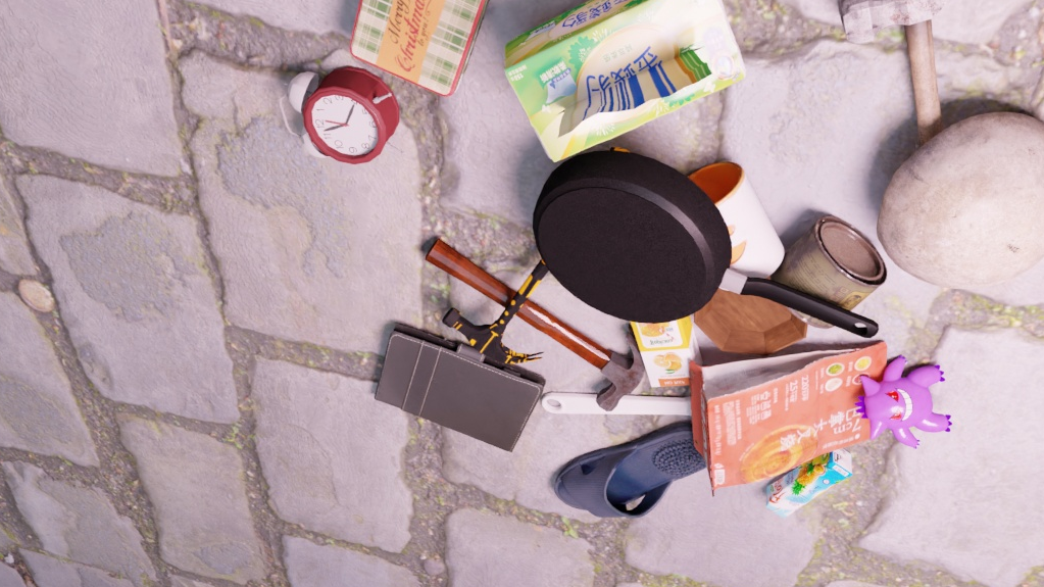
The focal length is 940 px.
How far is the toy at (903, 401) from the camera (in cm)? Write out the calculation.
Edge pixels: (863, 417), (950, 418)
True span ≈ 9.8 cm
Apparent span = √((950 - 863)² + (418 - 417)²) = 87 px
Depth = focal length · true span / apparent span = 940 · 9.8 / 87 = 105.9 cm
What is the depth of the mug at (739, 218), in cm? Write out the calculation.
Edge pixels: (715, 162), (768, 278)
True span ≈ 12.9 cm
Apparent span = √((768 - 715)² + (278 - 162)²) = 128 px
Depth = focal length · true span / apparent span = 940 · 12.9 / 128 = 94.7 cm
